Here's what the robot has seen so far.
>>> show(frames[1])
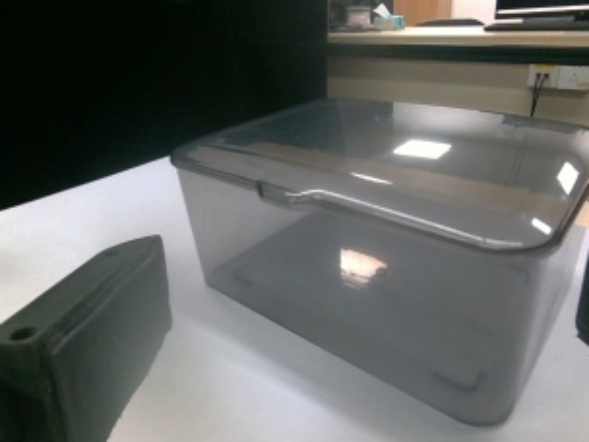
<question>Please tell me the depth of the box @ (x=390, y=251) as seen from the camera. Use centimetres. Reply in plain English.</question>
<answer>Its depth is about 18.7 centimetres.</answer>
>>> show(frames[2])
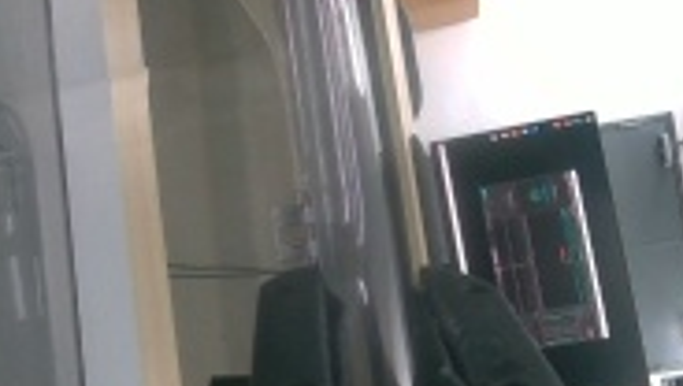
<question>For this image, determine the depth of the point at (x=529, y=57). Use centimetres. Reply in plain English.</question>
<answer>407.9 centimetres.</answer>
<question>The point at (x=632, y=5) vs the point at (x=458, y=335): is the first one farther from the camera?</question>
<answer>Yes</answer>
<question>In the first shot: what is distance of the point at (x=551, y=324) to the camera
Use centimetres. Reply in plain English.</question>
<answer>That's 23.2 centimetres.</answer>
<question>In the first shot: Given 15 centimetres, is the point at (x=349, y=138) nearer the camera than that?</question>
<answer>No</answer>
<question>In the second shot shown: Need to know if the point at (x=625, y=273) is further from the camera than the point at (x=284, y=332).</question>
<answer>Yes</answer>
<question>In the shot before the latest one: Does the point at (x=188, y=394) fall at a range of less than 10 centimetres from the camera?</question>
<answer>No</answer>
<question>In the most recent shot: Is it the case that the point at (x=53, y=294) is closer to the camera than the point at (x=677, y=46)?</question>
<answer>Yes</answer>
